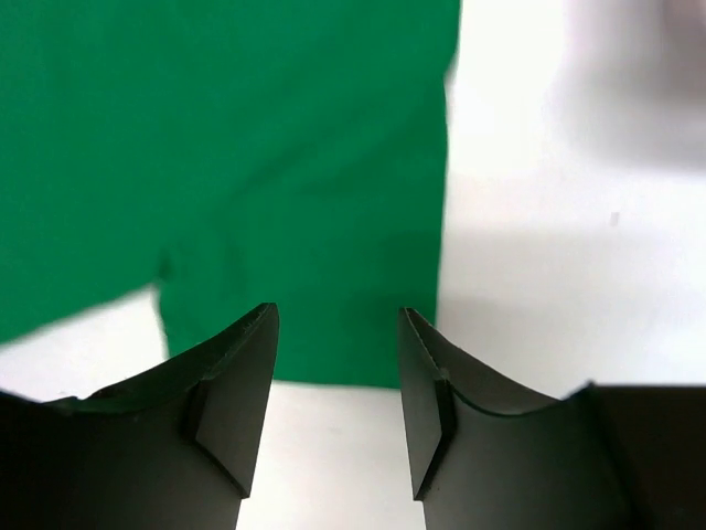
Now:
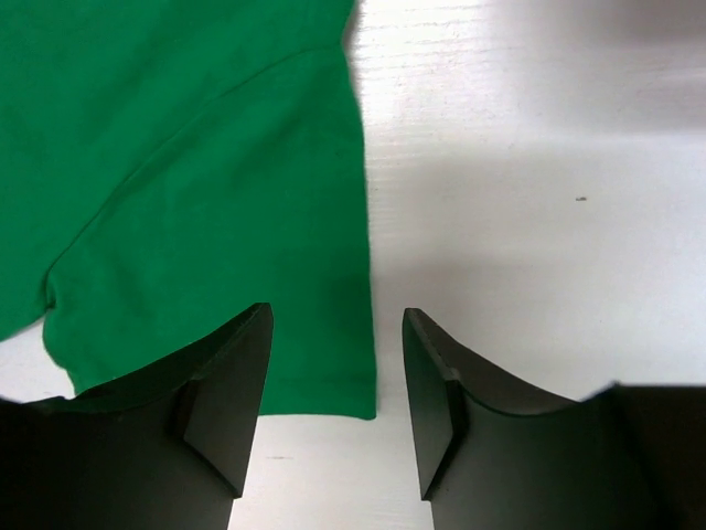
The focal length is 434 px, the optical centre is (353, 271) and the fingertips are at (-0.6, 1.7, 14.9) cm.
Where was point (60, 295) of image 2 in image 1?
[178, 265]
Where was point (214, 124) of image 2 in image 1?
[331, 136]
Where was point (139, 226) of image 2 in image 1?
[255, 213]
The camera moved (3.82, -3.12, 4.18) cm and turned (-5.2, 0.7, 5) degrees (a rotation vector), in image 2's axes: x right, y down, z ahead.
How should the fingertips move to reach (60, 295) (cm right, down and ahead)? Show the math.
In image 1: (178, 265)
Lens distortion: small
Without the rotation = (178, 265) rotated by (5.2, -0.7, -5) degrees = (170, 241)
Parallax in x = 170 - 60 = 110 px
Pixels from centre = 170 - 353 = -183 px
Depth = (focal length * move right - pixels from centre * move ahead) / parallax = (434 * 3.82 - (-183) * 4.18) / 110 = (1657.88 - (-764.94)) / 110 = 2422.82 / 110 = 22.0 cm
Right of the camera ≈ -15.1 cm
Down from the camera ≈ 1.2 cm
Offset = (right, down, depth) - fingertips = (-15.1, 1.2, 22.0) - (-0.6, 1.7, 14.9) = (-14.5, -0.5, 7.1) cm
Between the fingers? no
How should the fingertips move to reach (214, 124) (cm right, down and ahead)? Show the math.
In image 1: (331, 136)
Lens distortion: small
Without the rotation = (331, 136) rotated by (5.2, -0.7, -5) degrees = (311, 94)
Parallax in x = 311 - 214 = 97 px
Pixels from centre = 311 - 353 = -42 px
Depth = (focal length * move right - pixels from centre * move ahead) / parallax = (434 * 3.82 - (-42) * 4.18) / 97 = (1657.88 - (-175.56)) / 97 = 1833.44 / 97 = 18.9 cm
Right of the camera = (x - centre x) * depth / focal length = (214 - 353) * 18.9 / 434 = -6.1 cm
Down from the camera = (y - centre y) * depth / focal length = (124 - 271) * 18.9 / 434 = -6.4 cm
Offset = (right, down, depth) - fingertips = (-6.1, -6.4, 18.9) - (-0.6, 1.7, 14.9) = (-5.5, -8.1, 4.0) cm
Between the fingers? no
